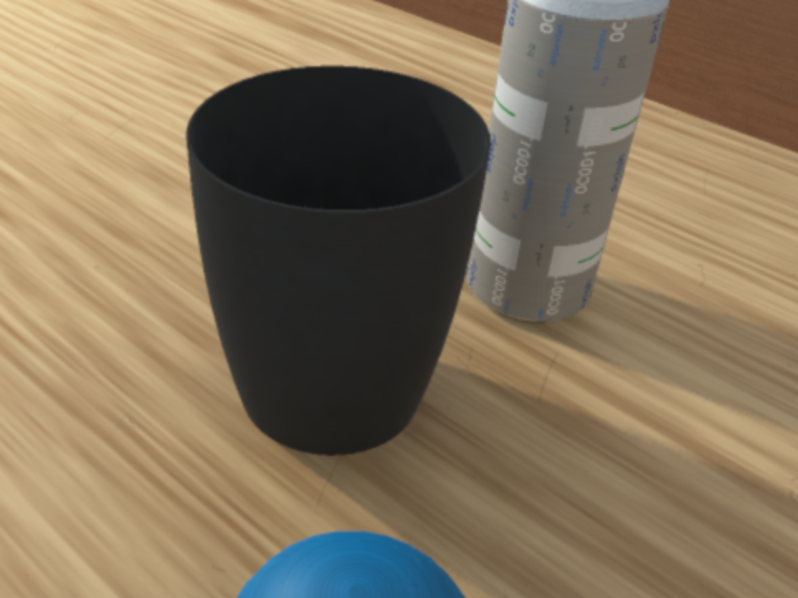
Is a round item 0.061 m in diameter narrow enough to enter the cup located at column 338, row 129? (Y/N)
Y
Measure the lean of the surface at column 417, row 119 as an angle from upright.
1 degree
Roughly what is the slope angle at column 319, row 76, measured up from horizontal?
89 degrees
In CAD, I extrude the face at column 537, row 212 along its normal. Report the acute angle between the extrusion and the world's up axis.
90 degrees
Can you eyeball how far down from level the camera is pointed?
38 degrees
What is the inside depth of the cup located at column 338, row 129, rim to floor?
0.106 m
